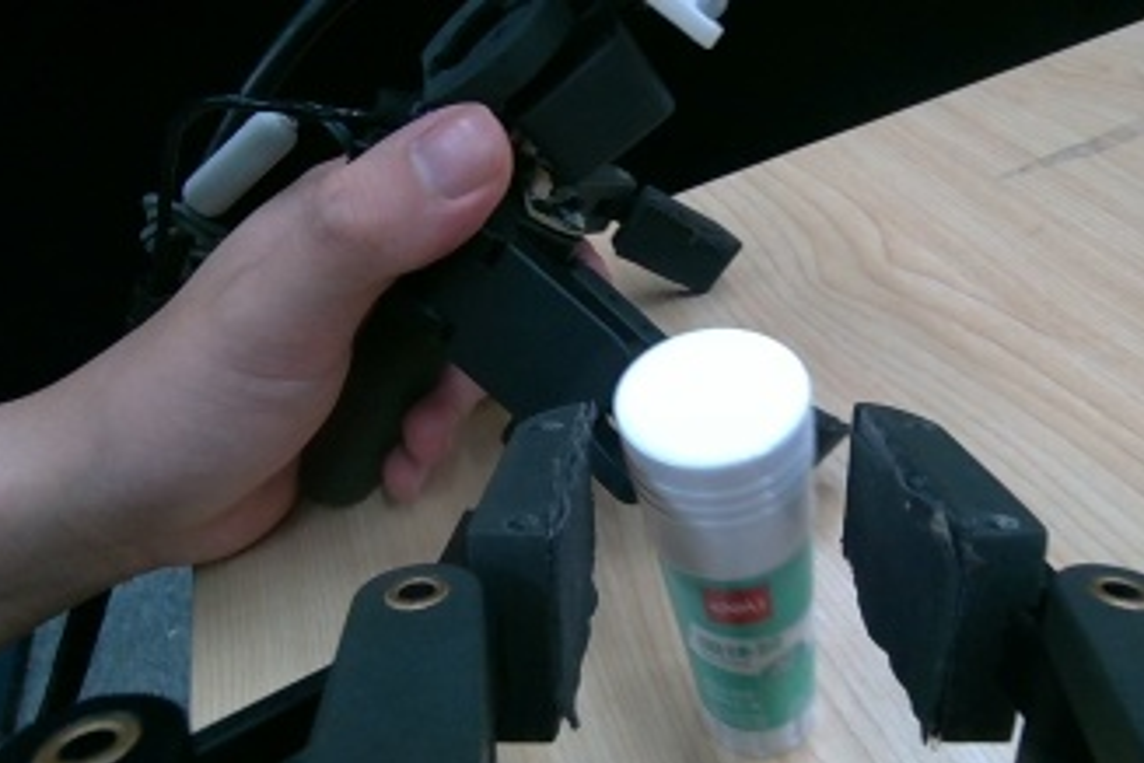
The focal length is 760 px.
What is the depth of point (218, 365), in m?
0.159
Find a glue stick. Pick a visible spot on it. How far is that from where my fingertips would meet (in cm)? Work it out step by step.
Where the fingertips would meet: pixel (719, 463), depth ≈ 11.2 cm
Glue stick: pixel (739, 498), depth ≈ 8.2 cm
Ahead = object depth − fingertip depth = 8.2 − 11.2 = -3.0 cm
Right of the fingertips ≈ 0.0 cm
Down from the fingertips ≈ 0.2 cm
Straight-line distance = √(ahead² + right² + down²) = √((-3.0)² + 0.0² + 0.2²) = 3.0 cm
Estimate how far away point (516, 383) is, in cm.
16.3
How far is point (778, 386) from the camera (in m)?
0.086
